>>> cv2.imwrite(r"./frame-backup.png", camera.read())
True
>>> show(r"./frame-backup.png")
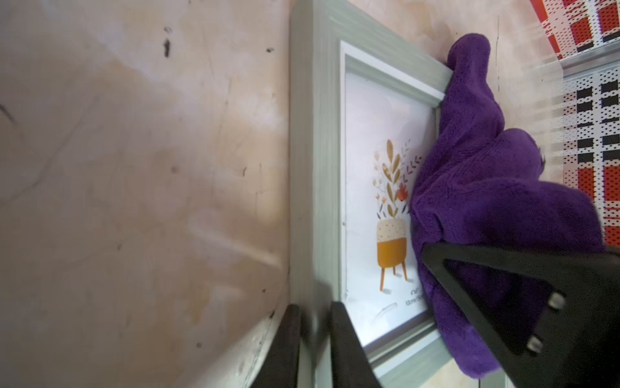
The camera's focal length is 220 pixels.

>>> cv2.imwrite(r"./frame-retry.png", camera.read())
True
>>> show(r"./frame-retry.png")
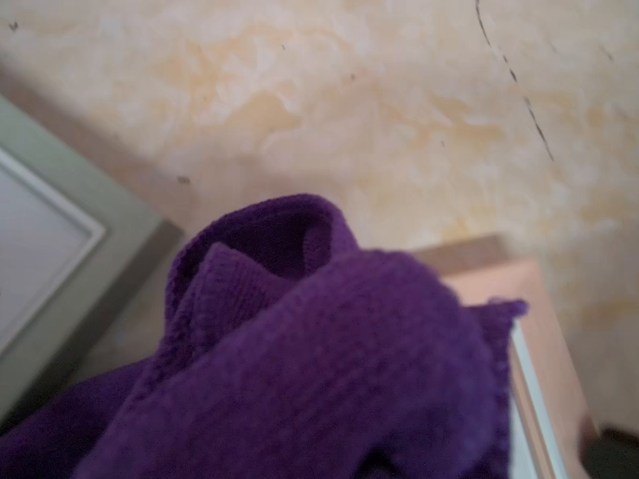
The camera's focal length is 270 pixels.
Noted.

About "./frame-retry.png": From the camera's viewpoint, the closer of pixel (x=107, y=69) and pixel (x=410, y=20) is pixel (x=107, y=69).
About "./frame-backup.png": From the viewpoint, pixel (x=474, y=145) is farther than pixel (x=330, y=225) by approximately 0.04 metres.
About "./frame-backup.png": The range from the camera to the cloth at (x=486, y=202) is 0.11 metres.
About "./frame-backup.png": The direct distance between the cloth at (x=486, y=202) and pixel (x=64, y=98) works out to 0.17 metres.
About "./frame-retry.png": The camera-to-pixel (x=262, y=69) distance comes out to 0.15 metres.
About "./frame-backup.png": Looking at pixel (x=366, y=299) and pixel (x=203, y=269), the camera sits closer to pixel (x=203, y=269).
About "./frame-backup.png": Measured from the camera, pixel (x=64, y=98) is 0.06 metres away.
